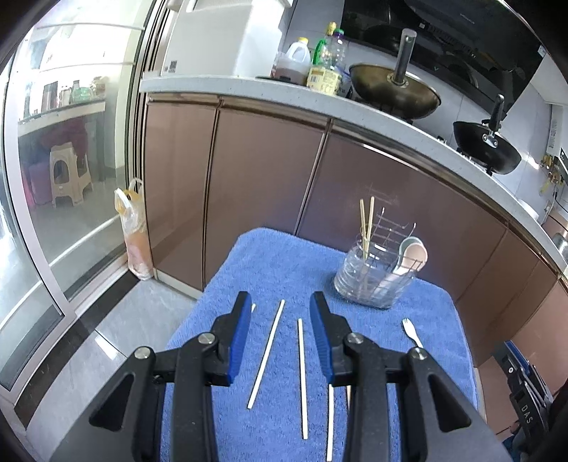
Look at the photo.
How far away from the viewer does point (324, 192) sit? 0.475 m
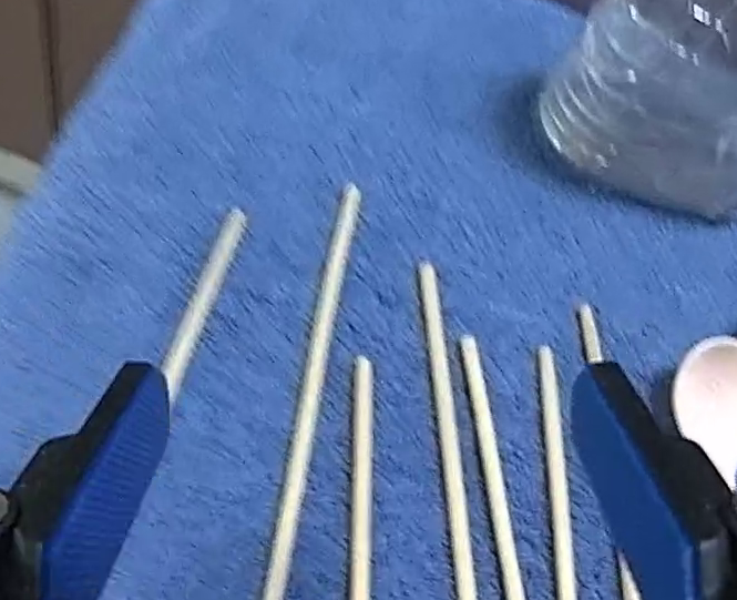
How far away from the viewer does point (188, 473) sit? 0.218 m
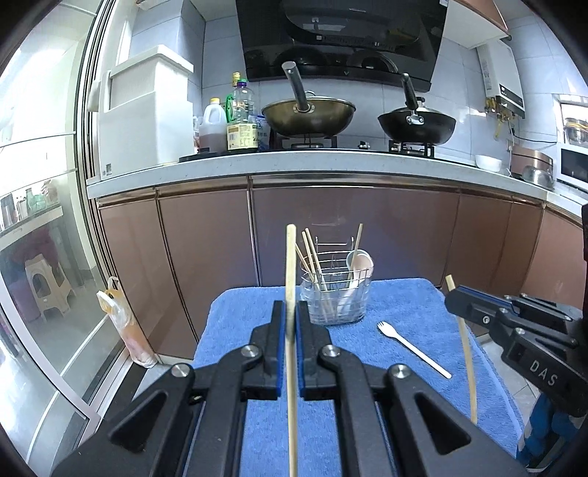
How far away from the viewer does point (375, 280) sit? 0.591 m
